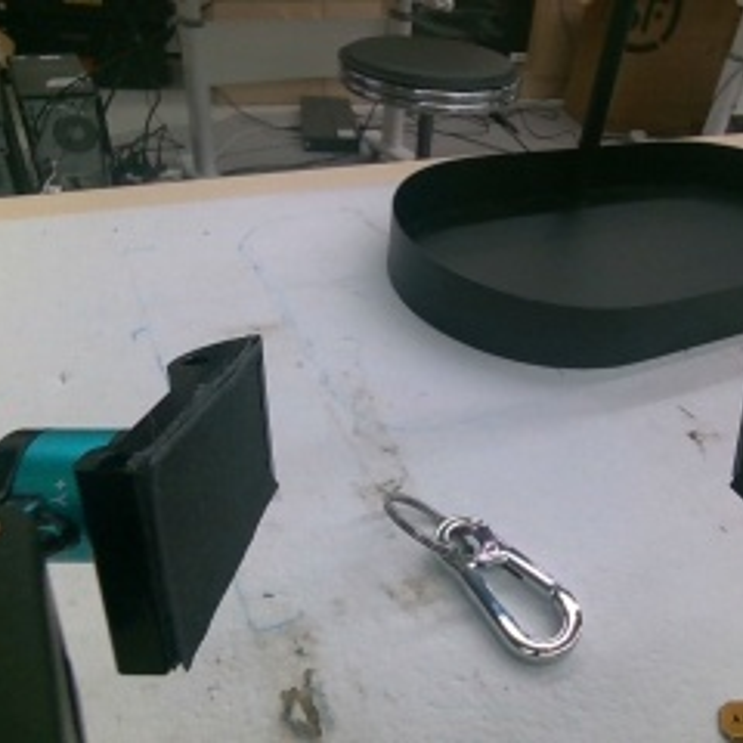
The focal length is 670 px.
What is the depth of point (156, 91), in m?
2.366
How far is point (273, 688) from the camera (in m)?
0.161
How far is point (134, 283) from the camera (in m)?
0.292
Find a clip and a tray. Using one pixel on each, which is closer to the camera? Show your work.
Clip: at (462, 543), depth: about 19.8 cm
Tray: at (583, 258), depth: about 35.8 cm
Comparison: 19.8 < 35.8
Answer: clip
